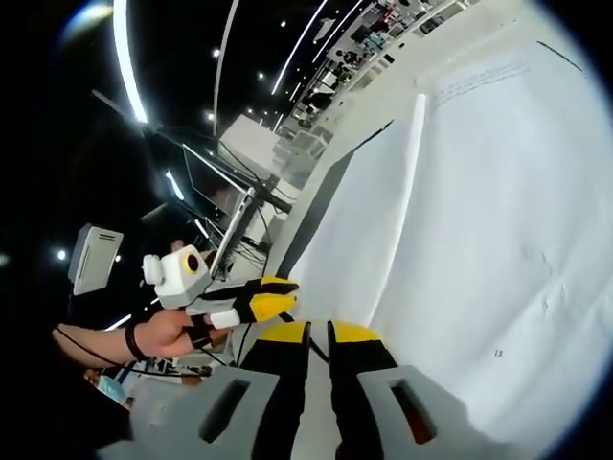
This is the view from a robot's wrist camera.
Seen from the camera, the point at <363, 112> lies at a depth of 488 millimetres.
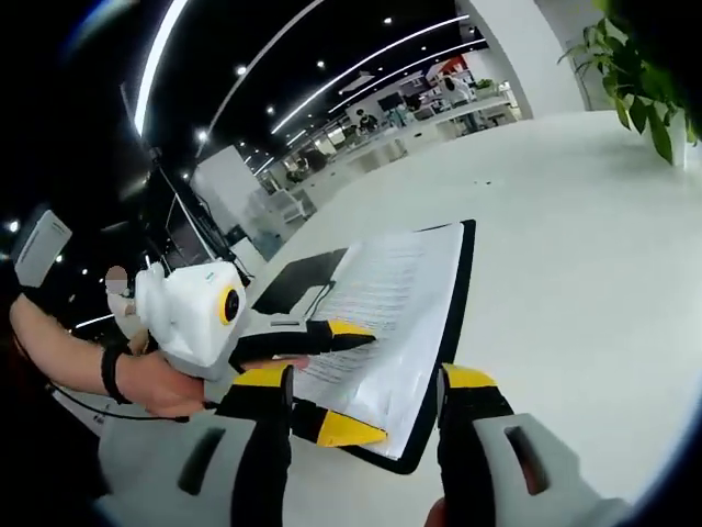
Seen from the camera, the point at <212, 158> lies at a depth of 3646 millimetres.
